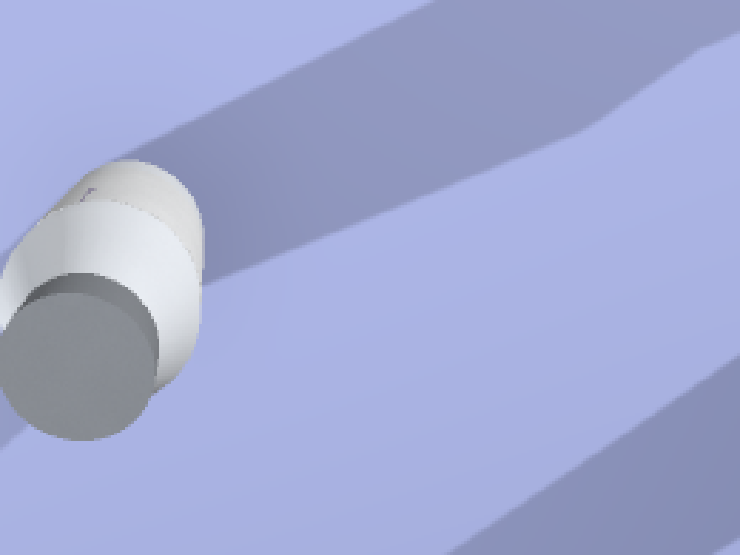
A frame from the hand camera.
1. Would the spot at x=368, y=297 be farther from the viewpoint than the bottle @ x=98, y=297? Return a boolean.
True
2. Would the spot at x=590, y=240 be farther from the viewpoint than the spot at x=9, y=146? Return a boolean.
True
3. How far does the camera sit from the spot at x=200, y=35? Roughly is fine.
9 inches
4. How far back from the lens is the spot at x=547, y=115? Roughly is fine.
10 inches
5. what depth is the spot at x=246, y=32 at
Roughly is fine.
9 inches
